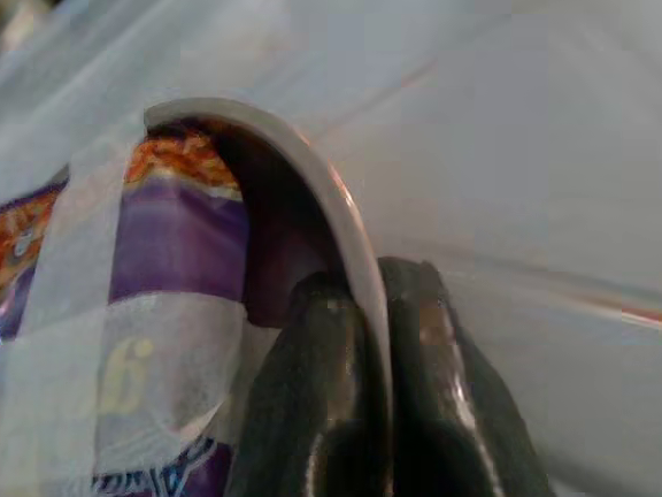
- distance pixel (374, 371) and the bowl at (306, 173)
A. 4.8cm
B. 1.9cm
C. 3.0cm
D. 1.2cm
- A
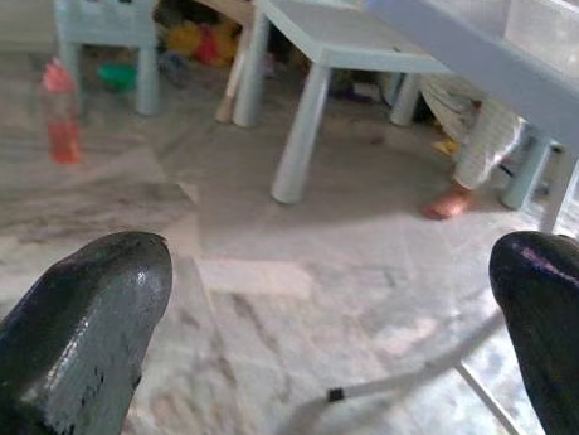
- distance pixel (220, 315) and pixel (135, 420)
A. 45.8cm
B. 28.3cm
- B
